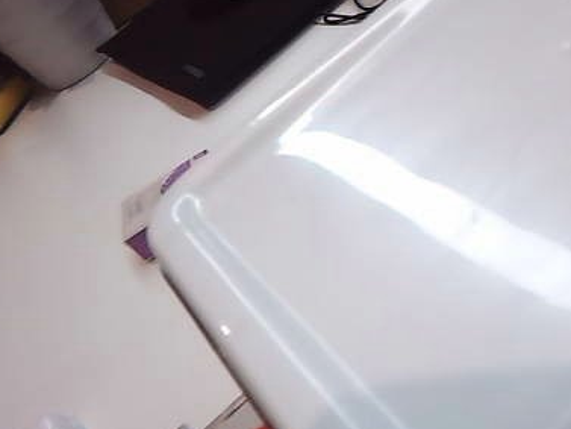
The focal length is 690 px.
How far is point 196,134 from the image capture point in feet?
2.064

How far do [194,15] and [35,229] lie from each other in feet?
0.966

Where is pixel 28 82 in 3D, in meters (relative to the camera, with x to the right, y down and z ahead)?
(-0.362, -0.185, 1.052)

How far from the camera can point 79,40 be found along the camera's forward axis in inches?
37.35

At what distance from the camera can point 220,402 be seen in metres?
0.356

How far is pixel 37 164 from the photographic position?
807mm

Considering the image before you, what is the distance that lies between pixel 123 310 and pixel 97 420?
0.091 meters

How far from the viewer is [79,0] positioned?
37.17 inches

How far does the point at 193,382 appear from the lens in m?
0.379

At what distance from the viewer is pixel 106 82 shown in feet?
2.938

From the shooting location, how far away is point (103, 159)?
705 mm

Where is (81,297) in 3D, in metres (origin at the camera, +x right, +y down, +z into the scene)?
(-0.147, 0.061, 0.521)

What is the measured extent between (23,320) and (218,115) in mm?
232

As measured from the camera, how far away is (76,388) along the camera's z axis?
43.9cm

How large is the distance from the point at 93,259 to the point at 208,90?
0.623 ft

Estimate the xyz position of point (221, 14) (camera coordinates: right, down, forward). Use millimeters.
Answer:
(-65, -208, 750)
